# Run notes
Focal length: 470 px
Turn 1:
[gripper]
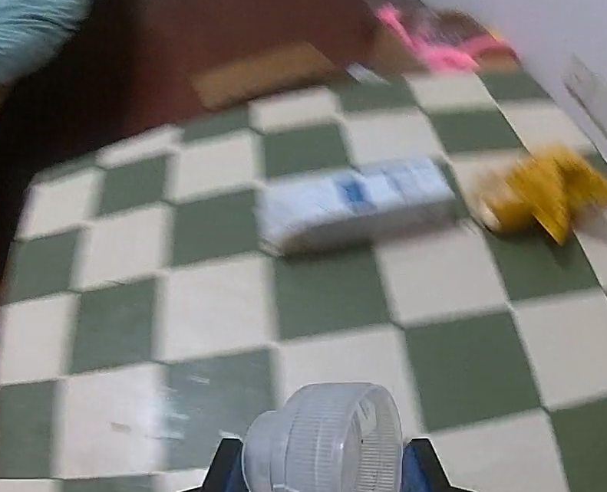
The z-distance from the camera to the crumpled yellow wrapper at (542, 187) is 31 centimeters.
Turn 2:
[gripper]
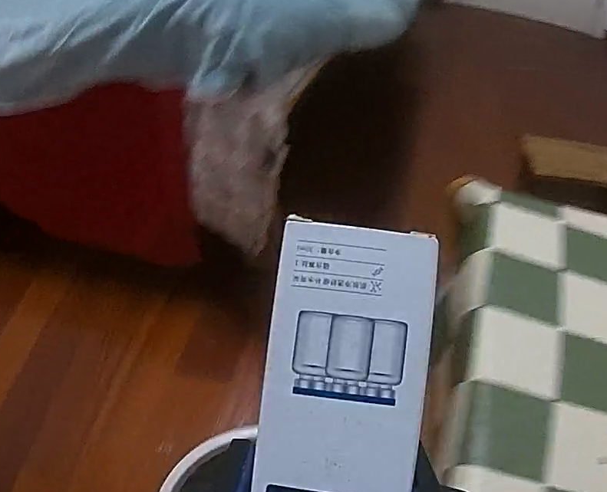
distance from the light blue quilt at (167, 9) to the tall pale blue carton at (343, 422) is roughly 66 centimeters
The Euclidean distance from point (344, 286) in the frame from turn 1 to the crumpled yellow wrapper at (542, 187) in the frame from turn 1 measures 16 centimeters.
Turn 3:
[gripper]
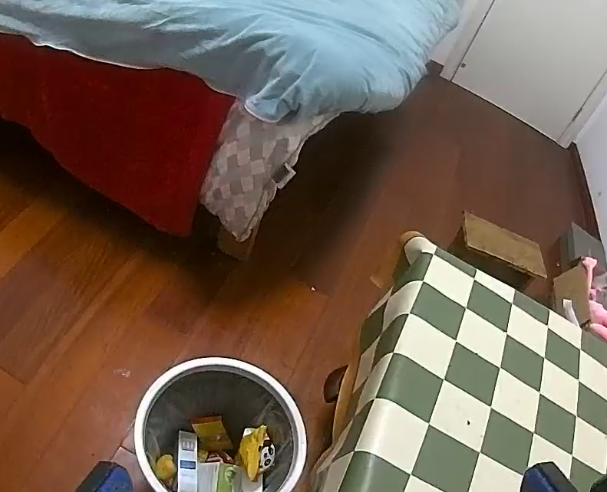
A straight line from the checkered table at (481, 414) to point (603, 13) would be 264 centimeters long.
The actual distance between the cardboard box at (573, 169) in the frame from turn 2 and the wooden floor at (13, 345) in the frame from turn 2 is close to 132 centimeters.
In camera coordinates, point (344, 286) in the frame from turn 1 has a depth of 33 centimeters.
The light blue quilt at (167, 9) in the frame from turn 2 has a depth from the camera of 59 centimeters.
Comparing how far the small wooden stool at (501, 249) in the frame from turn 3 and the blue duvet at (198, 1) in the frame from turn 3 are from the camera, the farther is the small wooden stool.
